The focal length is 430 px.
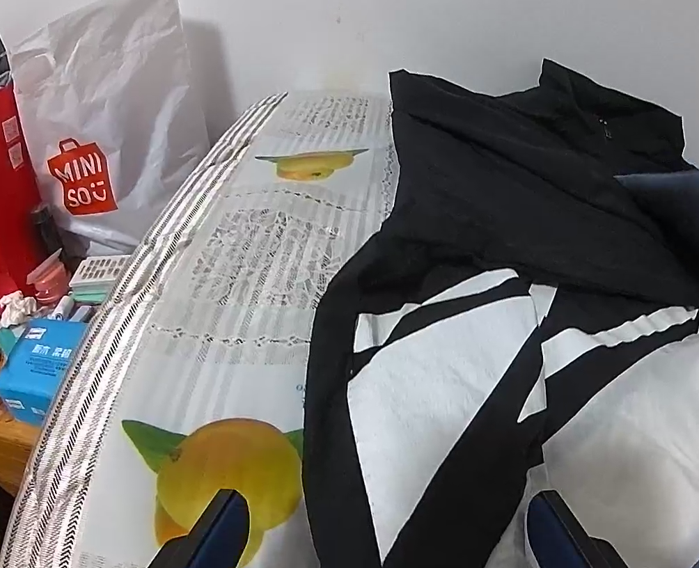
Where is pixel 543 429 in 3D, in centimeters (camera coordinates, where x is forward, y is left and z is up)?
(13.9, -7.1, -5.1)

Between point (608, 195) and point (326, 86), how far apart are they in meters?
0.336

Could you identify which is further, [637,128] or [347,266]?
[637,128]

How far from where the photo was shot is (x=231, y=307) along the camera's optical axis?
0.666 ft

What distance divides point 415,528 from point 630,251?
278 millimetres

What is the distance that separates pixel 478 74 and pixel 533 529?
1.617 feet

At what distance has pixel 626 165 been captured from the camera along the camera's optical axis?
0.416 meters

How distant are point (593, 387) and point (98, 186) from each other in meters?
0.498

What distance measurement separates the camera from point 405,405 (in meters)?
0.134

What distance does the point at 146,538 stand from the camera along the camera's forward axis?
11.8cm

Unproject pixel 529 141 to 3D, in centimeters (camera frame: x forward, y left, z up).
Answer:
(35.7, -15.9, 13.9)

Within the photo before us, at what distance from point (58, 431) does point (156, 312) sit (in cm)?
7.6

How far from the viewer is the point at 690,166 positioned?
0.439 metres

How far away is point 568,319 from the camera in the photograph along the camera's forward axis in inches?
8.33

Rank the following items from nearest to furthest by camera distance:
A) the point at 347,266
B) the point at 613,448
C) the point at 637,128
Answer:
the point at 613,448 → the point at 347,266 → the point at 637,128

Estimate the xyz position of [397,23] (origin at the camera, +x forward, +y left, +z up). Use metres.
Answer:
(0.426, -0.045, 0.305)

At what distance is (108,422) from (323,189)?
19.6 centimetres

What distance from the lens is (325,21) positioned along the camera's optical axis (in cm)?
43.1

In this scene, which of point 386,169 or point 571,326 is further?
point 386,169

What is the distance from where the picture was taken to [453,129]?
0.346m

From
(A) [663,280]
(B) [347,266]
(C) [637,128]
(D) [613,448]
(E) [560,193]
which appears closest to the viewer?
(D) [613,448]

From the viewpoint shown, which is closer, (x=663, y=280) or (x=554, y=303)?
(x=554, y=303)

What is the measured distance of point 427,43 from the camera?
0.437 m
